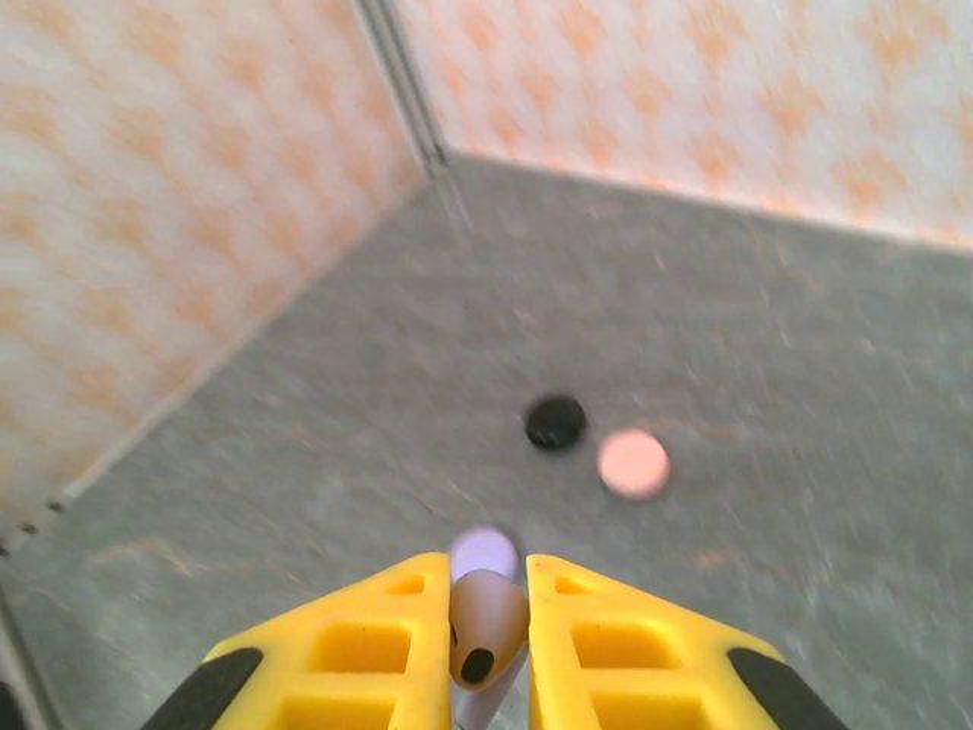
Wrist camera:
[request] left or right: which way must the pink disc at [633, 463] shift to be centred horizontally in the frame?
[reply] Left
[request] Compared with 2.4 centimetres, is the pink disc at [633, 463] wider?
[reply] Yep
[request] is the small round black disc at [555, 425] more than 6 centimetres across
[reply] Nope
